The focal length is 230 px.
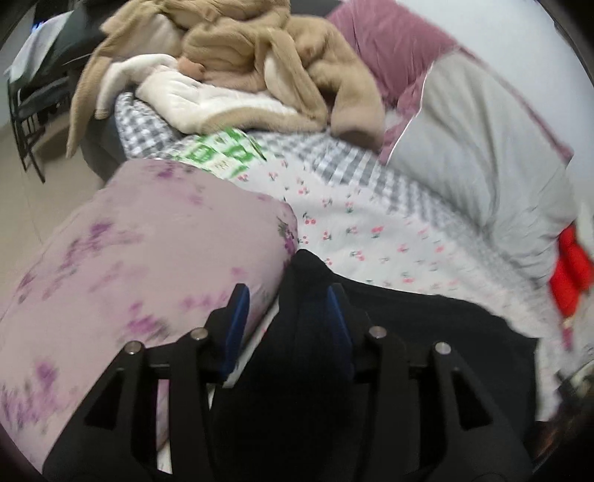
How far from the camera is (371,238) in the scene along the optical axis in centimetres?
27.8

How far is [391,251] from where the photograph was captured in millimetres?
276

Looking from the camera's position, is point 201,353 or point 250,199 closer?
point 201,353

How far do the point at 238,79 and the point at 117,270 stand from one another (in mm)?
544

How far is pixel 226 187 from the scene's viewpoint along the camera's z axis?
249 mm

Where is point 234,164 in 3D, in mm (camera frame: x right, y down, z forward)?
(-79, -102, 324)

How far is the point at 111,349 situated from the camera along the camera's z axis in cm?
11.9

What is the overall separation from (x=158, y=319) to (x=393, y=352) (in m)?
0.163

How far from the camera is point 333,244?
27.7 centimetres

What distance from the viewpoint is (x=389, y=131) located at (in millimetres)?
466

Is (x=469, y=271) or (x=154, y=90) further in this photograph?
(x=154, y=90)

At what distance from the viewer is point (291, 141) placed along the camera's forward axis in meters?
0.408

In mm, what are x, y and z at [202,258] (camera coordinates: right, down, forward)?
(-75, 23, 190)

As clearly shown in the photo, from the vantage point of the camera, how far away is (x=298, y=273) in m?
0.222

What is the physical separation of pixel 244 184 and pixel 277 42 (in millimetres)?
377

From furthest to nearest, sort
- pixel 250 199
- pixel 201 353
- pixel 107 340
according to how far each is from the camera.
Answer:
pixel 250 199 → pixel 107 340 → pixel 201 353

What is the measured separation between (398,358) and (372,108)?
496 millimetres

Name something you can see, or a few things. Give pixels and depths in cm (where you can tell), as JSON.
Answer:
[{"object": "bed", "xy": [371, 237], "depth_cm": 27.8}, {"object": "black garment", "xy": [408, 334]}]
